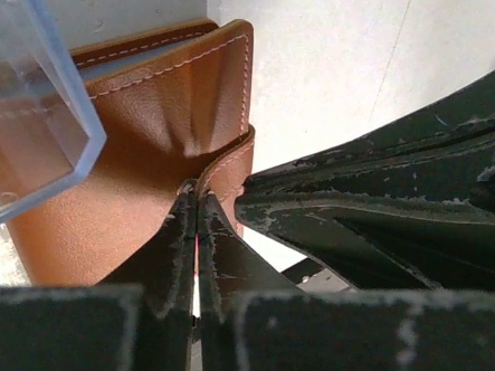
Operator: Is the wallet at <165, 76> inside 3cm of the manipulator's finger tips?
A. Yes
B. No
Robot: B. No
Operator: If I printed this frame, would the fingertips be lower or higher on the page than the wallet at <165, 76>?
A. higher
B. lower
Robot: B. lower
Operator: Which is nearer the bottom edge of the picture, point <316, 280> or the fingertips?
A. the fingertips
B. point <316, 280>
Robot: B. point <316, 280>
